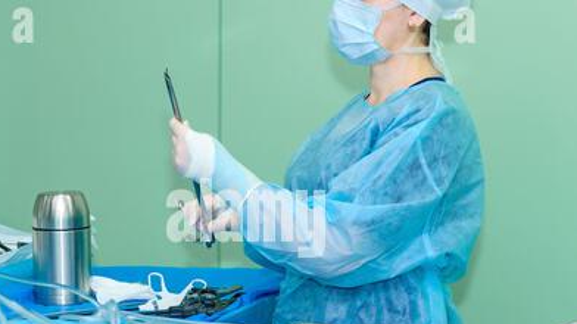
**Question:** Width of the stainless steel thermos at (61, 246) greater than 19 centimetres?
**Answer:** No

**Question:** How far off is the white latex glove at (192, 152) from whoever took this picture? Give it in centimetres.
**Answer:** Roughly 261.2 centimetres from the viewpoint.

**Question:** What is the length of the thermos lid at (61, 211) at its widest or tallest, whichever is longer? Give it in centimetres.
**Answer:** Roughly 11.7 centimetres.

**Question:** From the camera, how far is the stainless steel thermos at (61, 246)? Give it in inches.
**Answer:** Roughly 105.0 inches.

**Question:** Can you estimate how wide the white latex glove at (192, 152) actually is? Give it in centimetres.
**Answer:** 9.2 centimetres, roughly.

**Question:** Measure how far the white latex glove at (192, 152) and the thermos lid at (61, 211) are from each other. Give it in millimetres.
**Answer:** Roughly 305 millimetres in a straight line.

